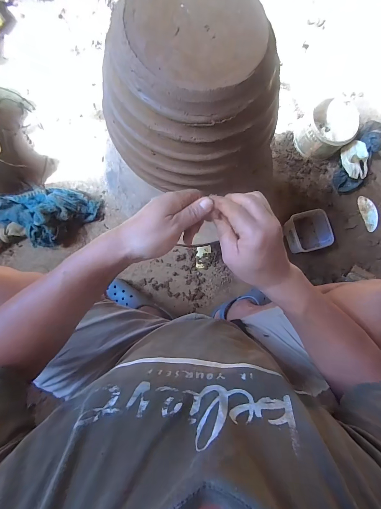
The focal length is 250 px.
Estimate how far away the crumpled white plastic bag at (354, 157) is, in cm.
86.8
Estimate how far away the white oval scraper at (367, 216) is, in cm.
96.0
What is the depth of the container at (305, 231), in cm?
87.1
